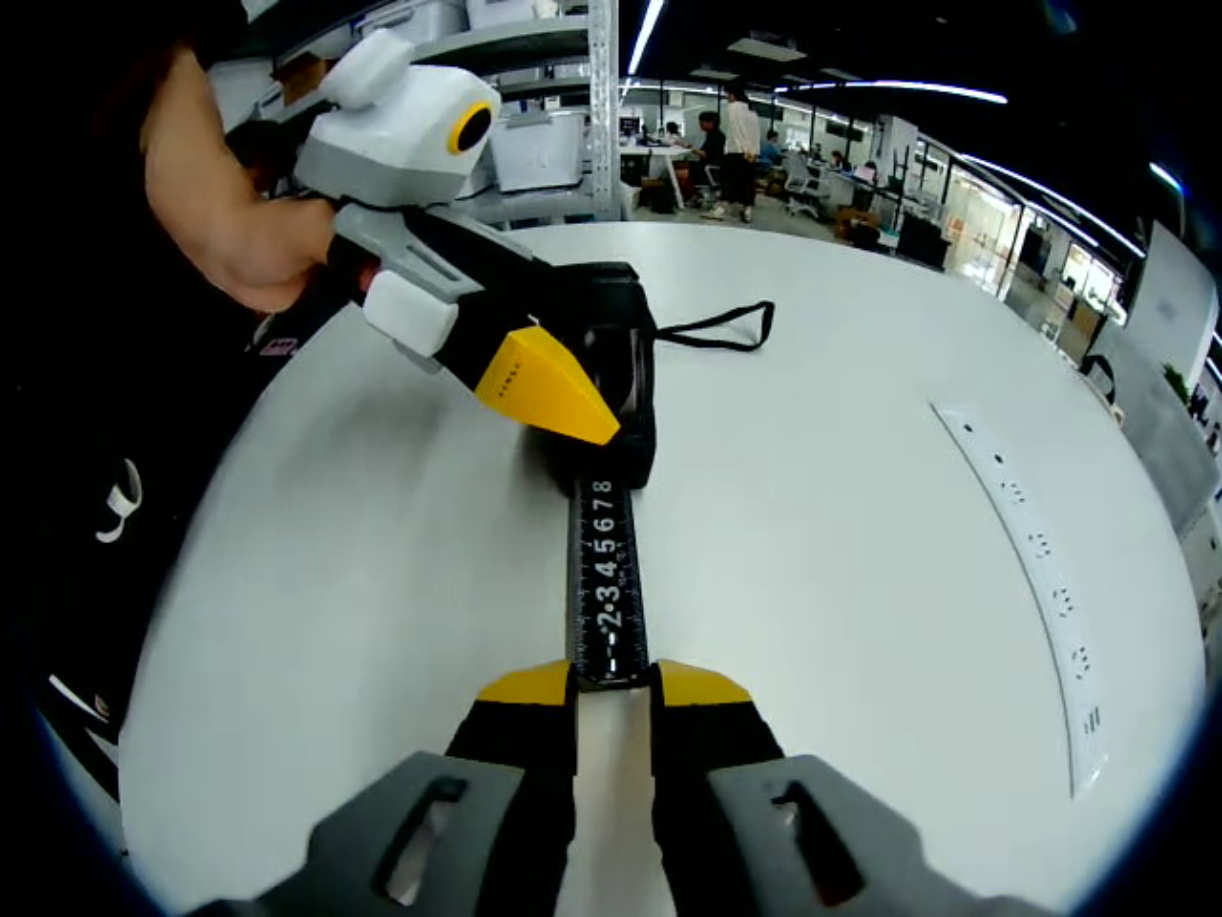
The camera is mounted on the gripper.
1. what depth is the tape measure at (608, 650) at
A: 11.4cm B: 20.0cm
A: 11.4cm
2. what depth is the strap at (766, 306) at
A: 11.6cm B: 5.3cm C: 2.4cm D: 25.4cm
D: 25.4cm
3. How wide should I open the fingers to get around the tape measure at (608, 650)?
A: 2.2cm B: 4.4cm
A: 2.2cm
